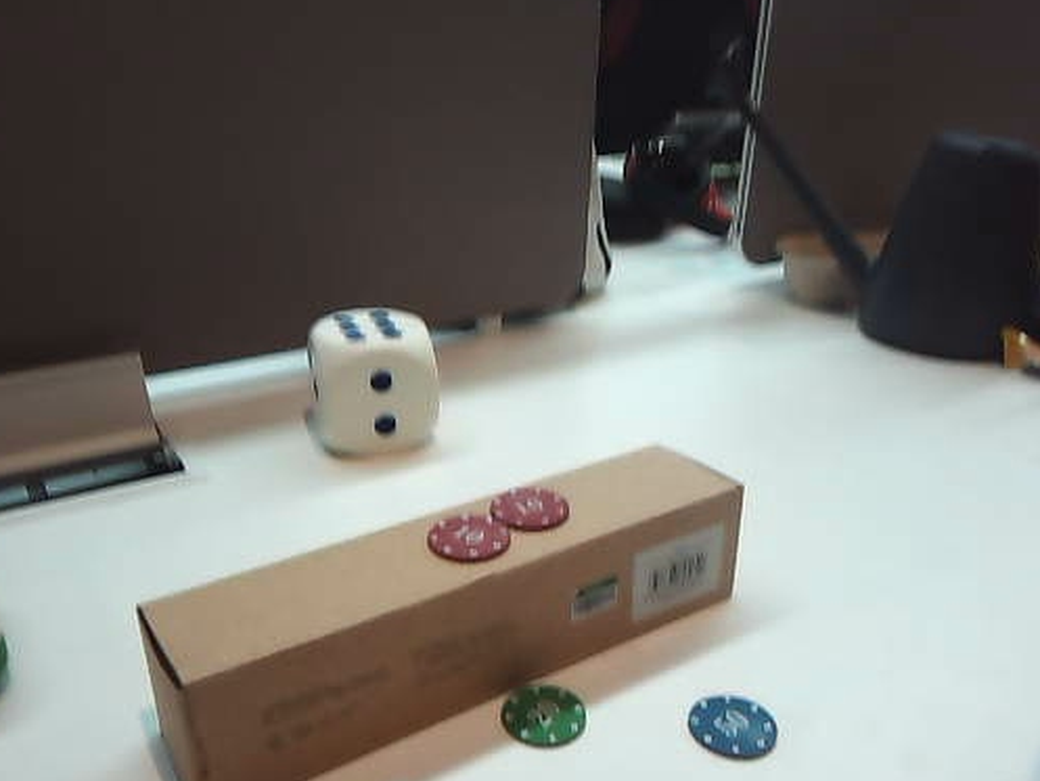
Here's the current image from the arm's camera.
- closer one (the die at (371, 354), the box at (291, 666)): box
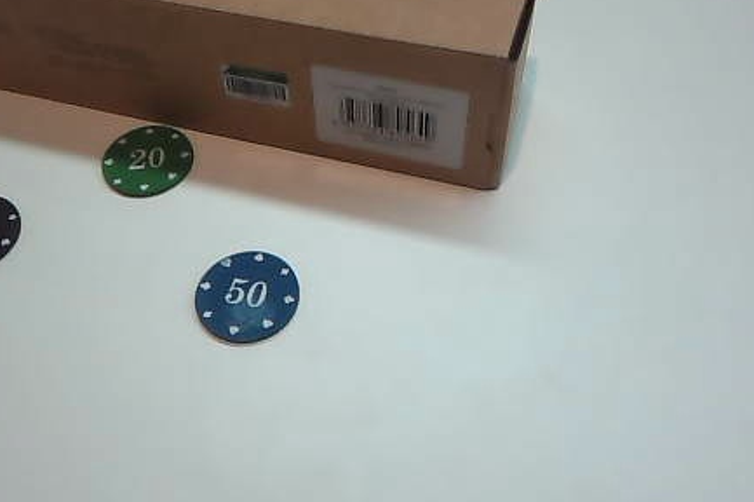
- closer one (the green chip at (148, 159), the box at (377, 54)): box
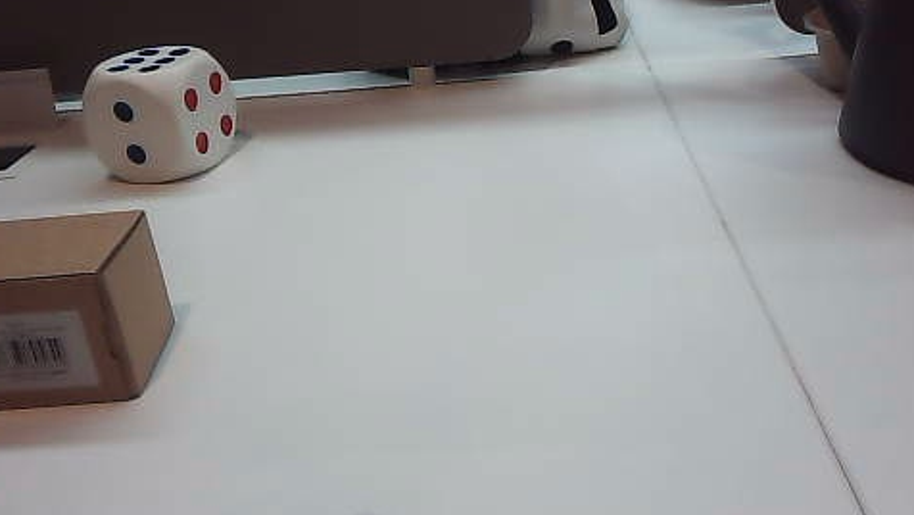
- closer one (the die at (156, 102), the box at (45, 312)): box
